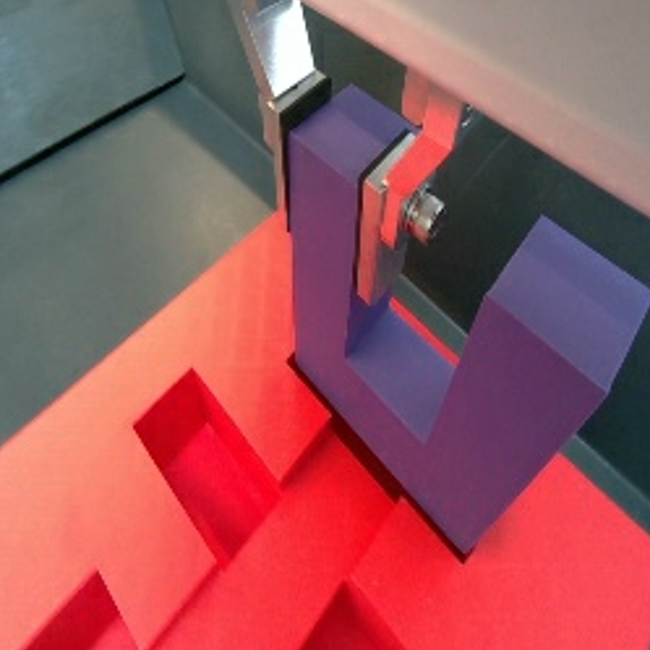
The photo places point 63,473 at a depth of one hundred seventy millimetres.
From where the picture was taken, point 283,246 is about two hundred thirty-eight millimetres away.
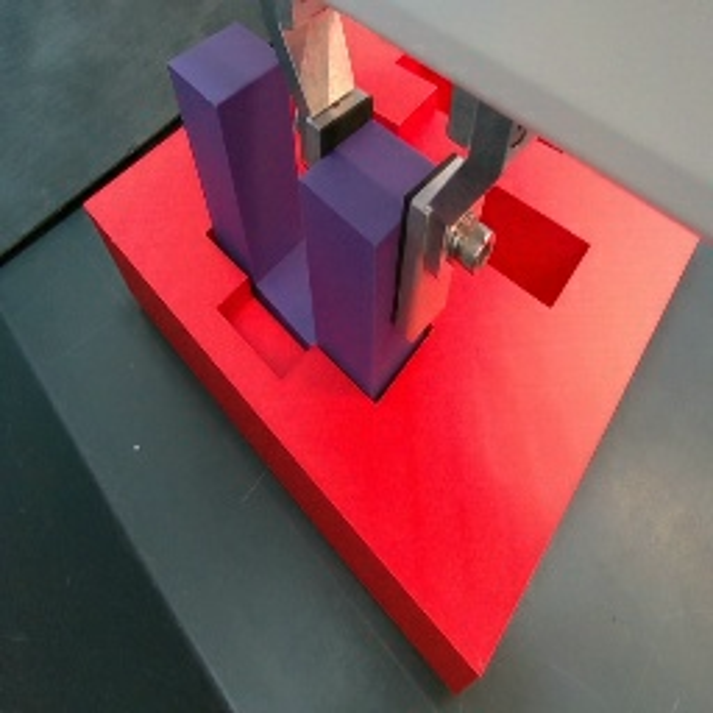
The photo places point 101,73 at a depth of three hundred two millimetres.
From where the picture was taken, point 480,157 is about one hundred one millimetres away.
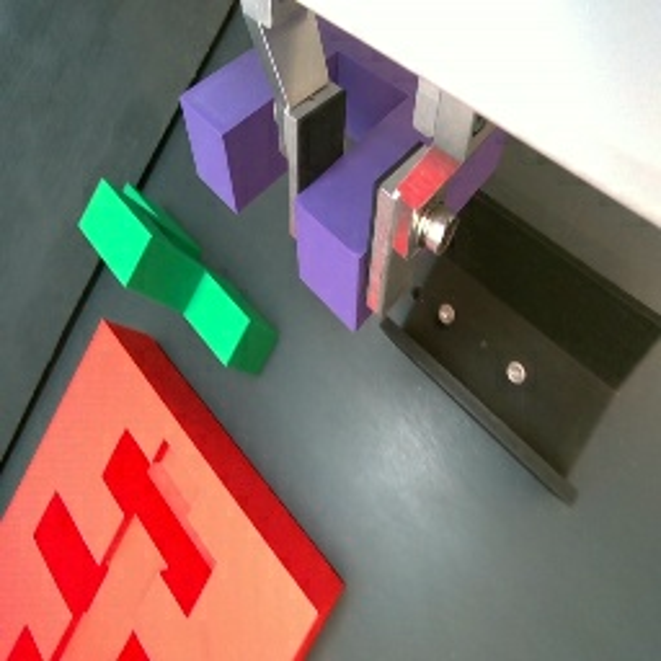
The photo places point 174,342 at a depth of three hundred fifty-four millimetres.
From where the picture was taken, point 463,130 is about one hundred seven millimetres away.
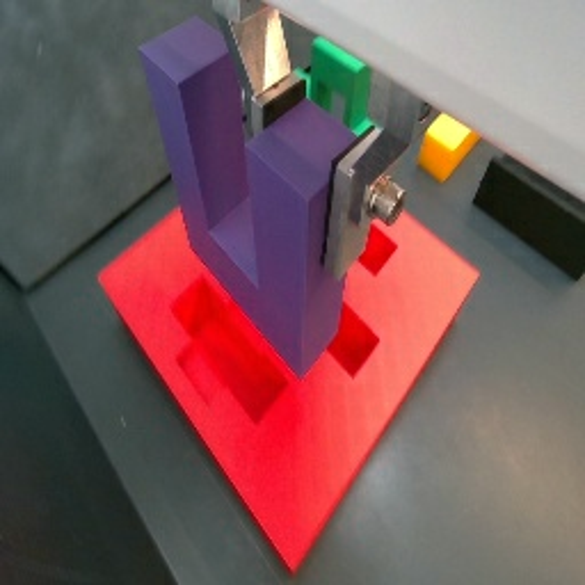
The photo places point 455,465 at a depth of two hundred eighty-five millimetres.
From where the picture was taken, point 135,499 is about two hundred seventy-five millimetres away.
